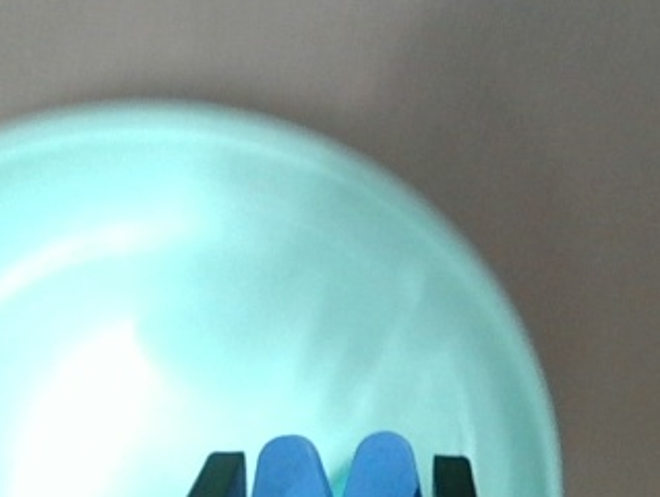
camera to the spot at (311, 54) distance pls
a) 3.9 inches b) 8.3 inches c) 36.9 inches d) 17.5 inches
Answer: b
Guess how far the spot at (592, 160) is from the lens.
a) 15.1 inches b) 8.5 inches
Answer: b
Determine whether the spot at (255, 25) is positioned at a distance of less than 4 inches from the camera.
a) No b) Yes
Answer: a
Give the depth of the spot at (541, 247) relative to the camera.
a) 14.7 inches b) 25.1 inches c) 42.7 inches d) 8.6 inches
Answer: d
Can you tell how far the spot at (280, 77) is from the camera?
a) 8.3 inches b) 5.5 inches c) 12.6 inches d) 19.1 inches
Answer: a
